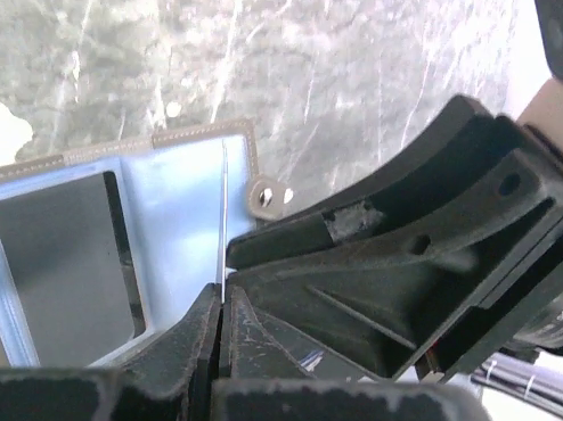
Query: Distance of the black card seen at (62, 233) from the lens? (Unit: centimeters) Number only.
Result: 18.7
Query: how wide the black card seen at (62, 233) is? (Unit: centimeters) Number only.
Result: 5.1
